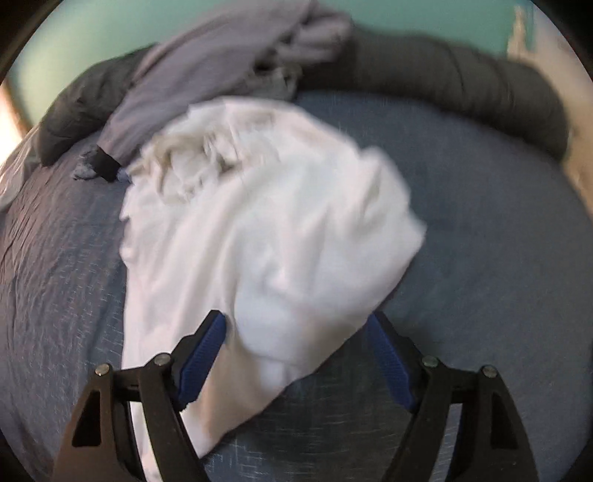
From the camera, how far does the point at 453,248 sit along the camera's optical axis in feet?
0.597

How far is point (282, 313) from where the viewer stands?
127 millimetres

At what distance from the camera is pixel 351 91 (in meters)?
0.357

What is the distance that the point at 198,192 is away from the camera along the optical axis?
0.198 metres

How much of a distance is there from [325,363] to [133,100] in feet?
1.474

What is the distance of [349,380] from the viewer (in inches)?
5.18

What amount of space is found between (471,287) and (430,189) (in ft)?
0.408

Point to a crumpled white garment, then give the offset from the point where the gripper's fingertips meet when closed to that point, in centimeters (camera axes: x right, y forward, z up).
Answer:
(267, 225), offset (-2.1, 1.7, 5.5)

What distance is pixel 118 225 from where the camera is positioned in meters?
0.207

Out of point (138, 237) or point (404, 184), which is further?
point (404, 184)

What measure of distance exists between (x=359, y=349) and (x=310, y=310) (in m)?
0.049

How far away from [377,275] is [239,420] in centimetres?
13.3

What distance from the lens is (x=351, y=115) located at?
0.318 metres

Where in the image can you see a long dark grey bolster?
(463, 74)

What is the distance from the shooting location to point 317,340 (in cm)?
13.2

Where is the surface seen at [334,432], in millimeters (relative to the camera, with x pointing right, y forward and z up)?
(23, 113, -115)

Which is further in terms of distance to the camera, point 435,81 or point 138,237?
point 435,81

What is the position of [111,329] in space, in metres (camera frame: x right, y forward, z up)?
(-0.168, 0.145, -0.067)
